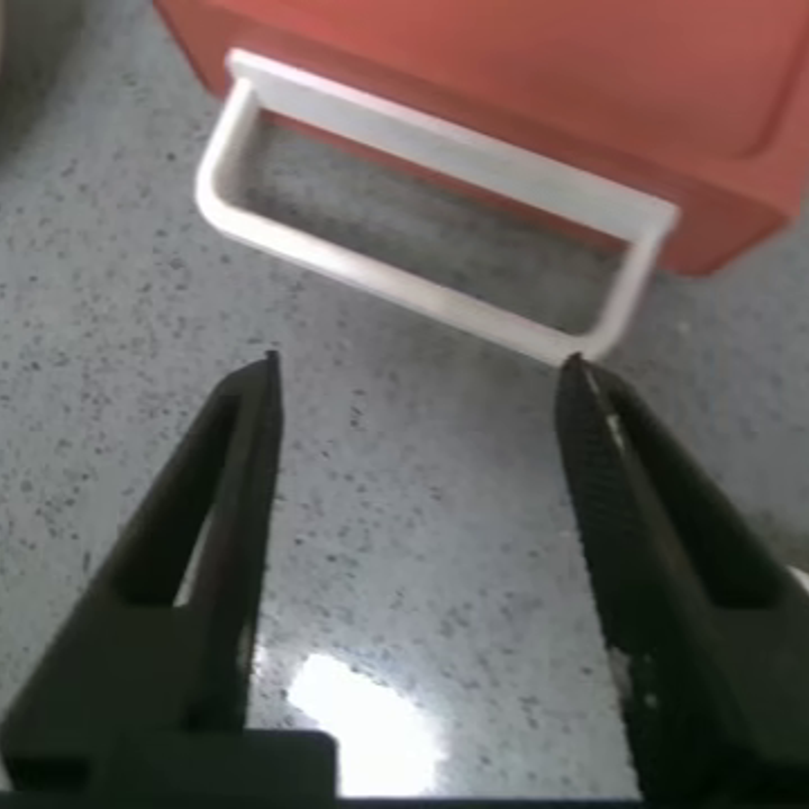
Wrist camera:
<question>Actual length of the white handle at (351, 113), please.</question>
<answer>15.2cm.</answer>
<question>What's the minimum gripper opening that fits around the white handle at (351, 113)?</question>
<answer>5.8cm.</answer>
